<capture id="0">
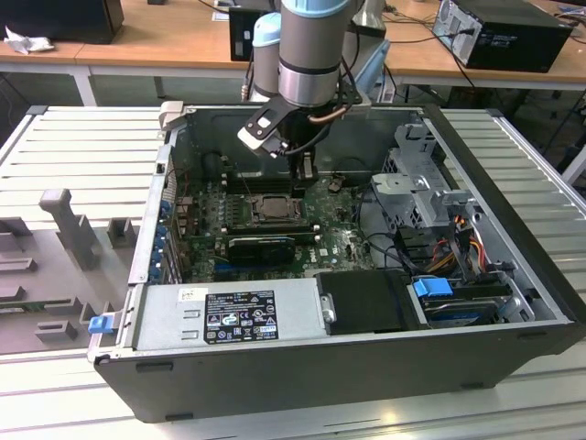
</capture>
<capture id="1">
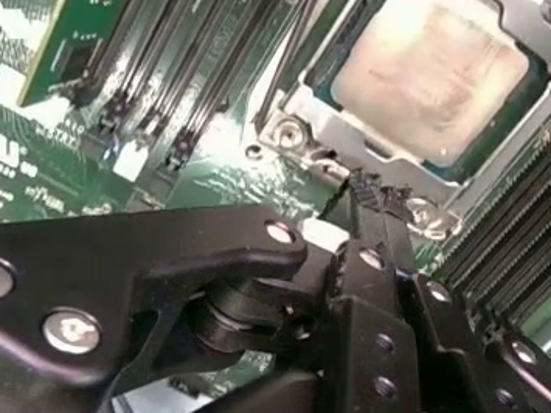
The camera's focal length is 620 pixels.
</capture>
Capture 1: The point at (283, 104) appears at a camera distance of 17.6 centimetres.
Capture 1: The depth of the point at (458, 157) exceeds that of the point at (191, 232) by 7.8 centimetres.
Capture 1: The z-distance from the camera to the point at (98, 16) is 15.6 centimetres.
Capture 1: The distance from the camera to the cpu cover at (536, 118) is 17.5 centimetres.
